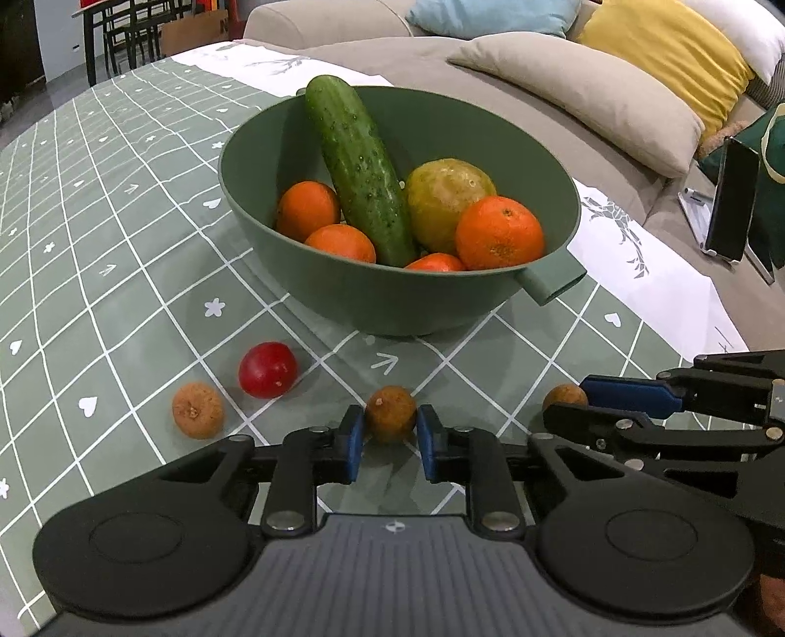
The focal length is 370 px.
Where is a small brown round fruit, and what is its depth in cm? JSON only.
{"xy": [391, 410], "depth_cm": 15.0}
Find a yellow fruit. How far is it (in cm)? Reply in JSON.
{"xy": [440, 188], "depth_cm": 20.2}
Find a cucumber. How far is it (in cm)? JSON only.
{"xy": [355, 156], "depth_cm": 19.4}
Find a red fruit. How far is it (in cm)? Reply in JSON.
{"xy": [268, 368], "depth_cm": 16.1}
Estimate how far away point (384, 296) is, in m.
0.14
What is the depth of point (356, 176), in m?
0.20
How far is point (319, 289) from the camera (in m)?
0.15
